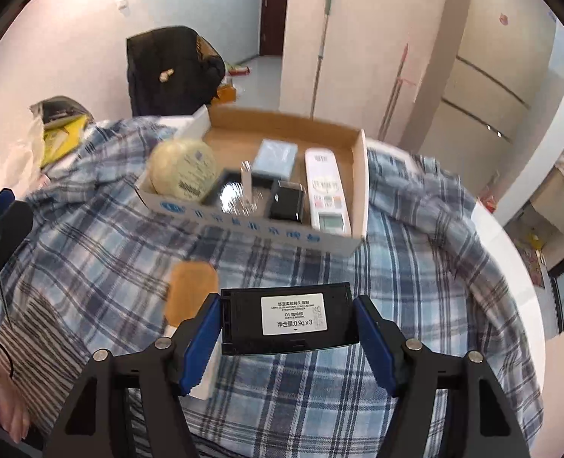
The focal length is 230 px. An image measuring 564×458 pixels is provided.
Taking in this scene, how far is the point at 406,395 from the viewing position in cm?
4.8

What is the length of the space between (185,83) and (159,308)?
1.383m

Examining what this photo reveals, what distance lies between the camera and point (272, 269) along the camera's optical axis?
0.708ft

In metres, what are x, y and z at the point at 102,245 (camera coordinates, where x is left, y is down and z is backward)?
(0.207, 0.017, -0.209)

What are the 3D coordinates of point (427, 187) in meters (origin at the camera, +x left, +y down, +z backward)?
(-0.211, -0.062, -0.287)

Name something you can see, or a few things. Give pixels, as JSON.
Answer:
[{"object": "cardboard box", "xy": [356, 182]}]

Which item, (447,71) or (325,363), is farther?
(447,71)

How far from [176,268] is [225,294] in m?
0.106

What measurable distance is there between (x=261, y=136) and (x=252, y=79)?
2.841m

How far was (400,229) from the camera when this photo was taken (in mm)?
256

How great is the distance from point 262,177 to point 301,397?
223 millimetres

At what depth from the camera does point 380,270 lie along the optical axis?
221mm

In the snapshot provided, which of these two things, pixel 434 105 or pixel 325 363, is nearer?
pixel 325 363

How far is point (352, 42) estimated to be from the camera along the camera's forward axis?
105.1 cm

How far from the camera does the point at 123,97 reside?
4.477ft

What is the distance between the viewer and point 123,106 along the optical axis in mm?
1409

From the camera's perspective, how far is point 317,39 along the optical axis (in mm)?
1101

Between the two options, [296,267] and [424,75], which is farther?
[424,75]
